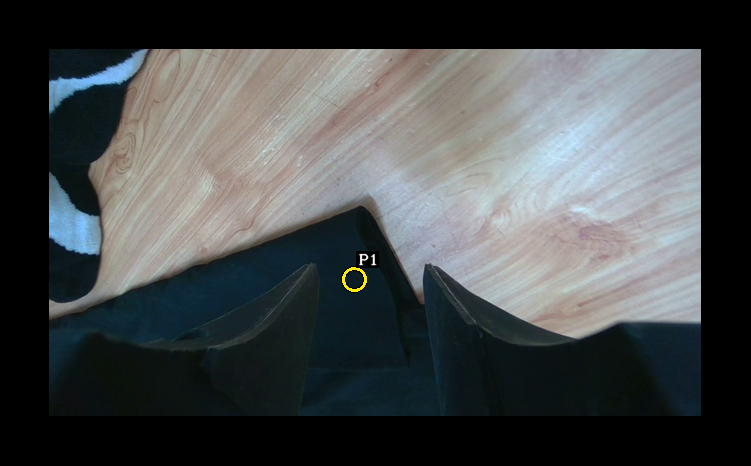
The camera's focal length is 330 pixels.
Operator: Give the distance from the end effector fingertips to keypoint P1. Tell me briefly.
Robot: Keypoint P1 sits 3.8 in from the gripper's fingertips.
